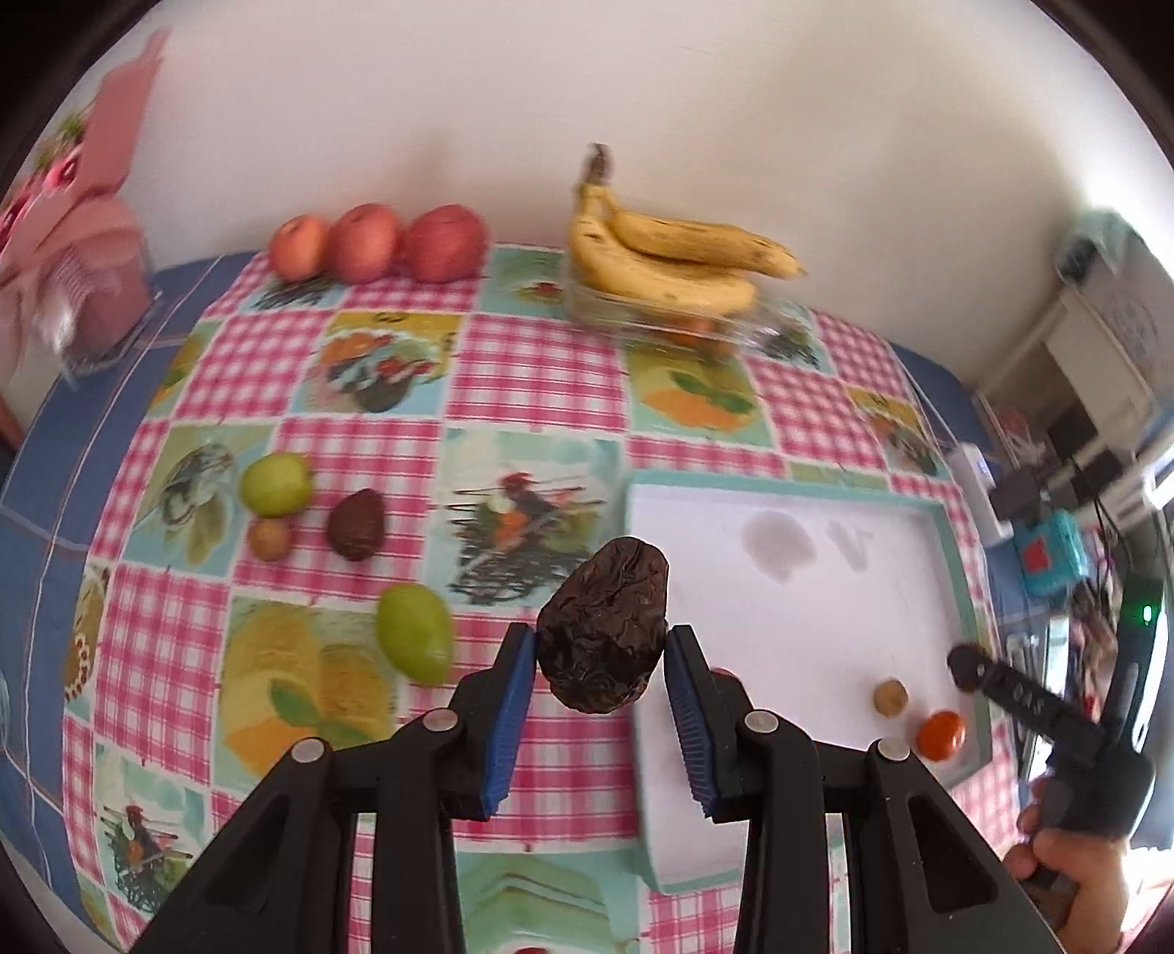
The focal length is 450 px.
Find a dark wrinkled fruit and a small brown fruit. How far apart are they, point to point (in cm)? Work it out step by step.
Dark wrinkled fruit: at (601, 630), depth ≈ 11.5 cm
Small brown fruit: at (271, 538), depth ≈ 20.9 cm
Difference across the image ≈ 18.7 cm
Depth difference = 20.9 - 11.5 = 9.4 cm
Straight-line distance = √(difference across the image² + depth difference²) = √(18.7² + 9.4²) = 20.9 cm
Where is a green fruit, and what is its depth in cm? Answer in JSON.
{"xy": [413, 624], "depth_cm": 19.6}
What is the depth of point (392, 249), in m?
0.328
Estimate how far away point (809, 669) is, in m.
0.254
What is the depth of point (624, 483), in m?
0.263
